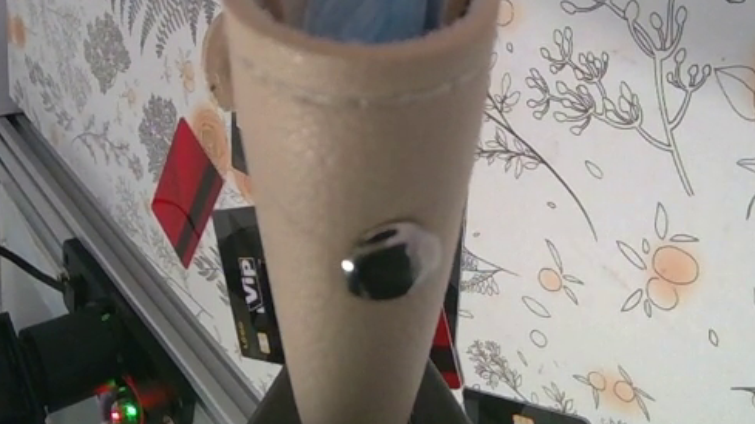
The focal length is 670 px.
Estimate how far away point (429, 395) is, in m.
0.075
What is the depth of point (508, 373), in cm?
23.9
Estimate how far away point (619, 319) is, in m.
0.203
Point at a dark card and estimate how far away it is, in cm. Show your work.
Pixel: (233, 219)
Endpoints: (232, 210), (263, 359)
Size in the image = sqrt((263 - 232)^2 + (359 - 210)^2) = 152 px
Physical size: about 8.4 cm
Depth = focal length * physical size / size in the image = 670 * 8.4 / 152 = 37.0 cm
